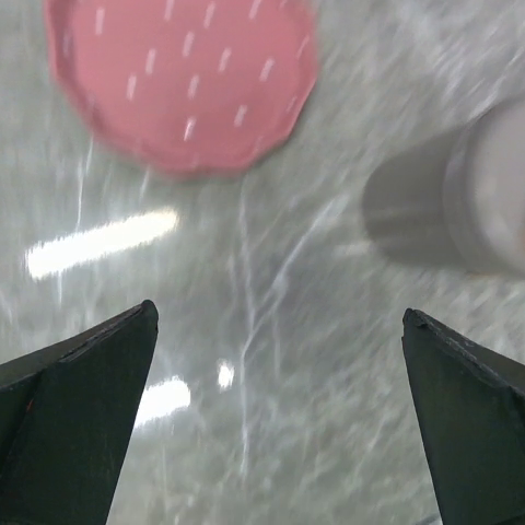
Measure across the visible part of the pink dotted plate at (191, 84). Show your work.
Physical size: about 18.4 cm
Edges: (61, 86), (313, 86)
Size in pixels = 313 - 61 = 252 px
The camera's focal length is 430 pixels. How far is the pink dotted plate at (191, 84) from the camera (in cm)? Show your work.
Distance from the camera = focal length * physical size / size in pixels = 430 * 18.4 / 252 = 31.4 cm
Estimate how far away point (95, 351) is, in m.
0.105
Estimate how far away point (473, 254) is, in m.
0.243
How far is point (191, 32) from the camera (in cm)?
32.9
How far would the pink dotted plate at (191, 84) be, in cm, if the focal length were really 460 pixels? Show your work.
Distance from the camera = focal length * physical size / size in pixels = 460 * 18.4 / 252 = 33.6 cm
